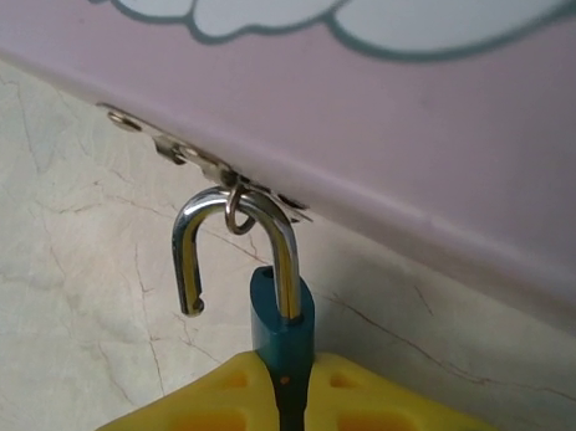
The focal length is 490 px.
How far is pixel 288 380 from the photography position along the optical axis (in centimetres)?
8.7

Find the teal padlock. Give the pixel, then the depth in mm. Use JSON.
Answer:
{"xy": [281, 317], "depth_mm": 86}

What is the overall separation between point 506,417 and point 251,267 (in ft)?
0.216

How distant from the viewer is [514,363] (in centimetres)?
9.1

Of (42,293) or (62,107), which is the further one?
(62,107)

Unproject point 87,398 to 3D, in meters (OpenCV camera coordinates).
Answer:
(-0.058, 0.053, 0.143)

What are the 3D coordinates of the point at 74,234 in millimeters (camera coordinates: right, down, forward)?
(-74, 6, 169)

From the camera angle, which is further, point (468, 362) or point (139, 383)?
point (139, 383)

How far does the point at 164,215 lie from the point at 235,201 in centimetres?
7.8

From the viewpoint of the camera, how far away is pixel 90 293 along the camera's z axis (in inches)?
6.12

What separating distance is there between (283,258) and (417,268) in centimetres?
3.8

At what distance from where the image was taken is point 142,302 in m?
0.143

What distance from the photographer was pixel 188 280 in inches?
3.59

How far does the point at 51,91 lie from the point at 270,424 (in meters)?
0.187

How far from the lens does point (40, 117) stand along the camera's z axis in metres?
0.204

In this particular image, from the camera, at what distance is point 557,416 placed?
0.085 m

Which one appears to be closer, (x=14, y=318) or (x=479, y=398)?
(x=479, y=398)

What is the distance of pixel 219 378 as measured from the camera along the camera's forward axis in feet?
0.269
